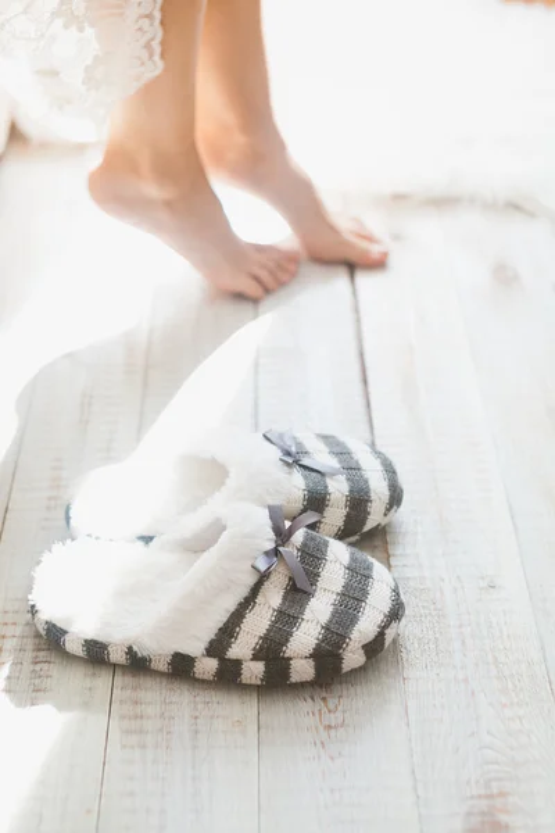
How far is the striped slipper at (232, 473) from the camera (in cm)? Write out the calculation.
Edges: (76, 491), (401, 489)
True size across the line of sight: about 34.5 cm
Apparent size = sqrt((401 - 76)^2 + (491 - 489)^2) = 325 px
Focal length: about 960 px
Depth = focal length * true size / apparent size = 960 * 34.5 / 325 = 101.9 cm
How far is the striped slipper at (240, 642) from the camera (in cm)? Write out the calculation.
Edges: (74, 655), (379, 562)
True size across the line of sight: about 30.1 cm
Apparent size = sqrt((379 - 74)^2 + (655 - 562)^2) = 319 px
Depth = focal length * true size / apparent size = 960 * 30.1 / 319 = 90.6 cm
